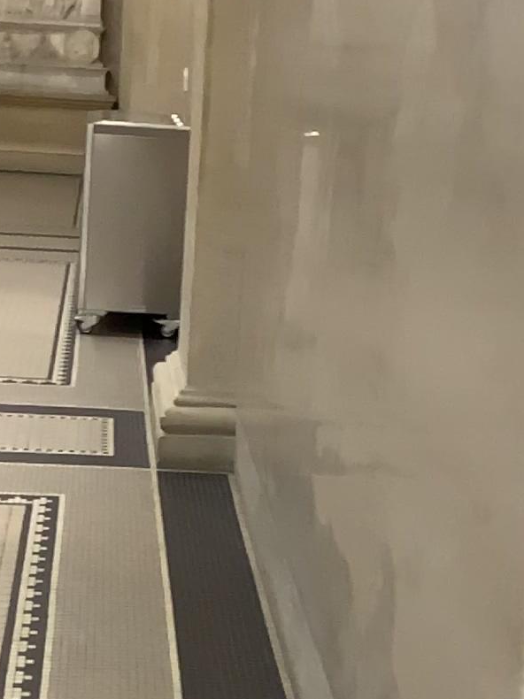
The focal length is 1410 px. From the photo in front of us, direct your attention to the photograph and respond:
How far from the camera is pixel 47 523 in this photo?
4.17 metres

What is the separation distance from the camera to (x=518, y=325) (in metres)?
1.66

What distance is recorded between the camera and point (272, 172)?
4.19m

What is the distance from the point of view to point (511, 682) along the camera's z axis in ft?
5.36

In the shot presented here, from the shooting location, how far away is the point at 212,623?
142 inches

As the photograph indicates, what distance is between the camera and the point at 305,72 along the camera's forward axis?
341 cm

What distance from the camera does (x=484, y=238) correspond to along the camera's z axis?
1836mm

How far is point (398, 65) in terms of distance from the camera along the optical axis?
2417 millimetres
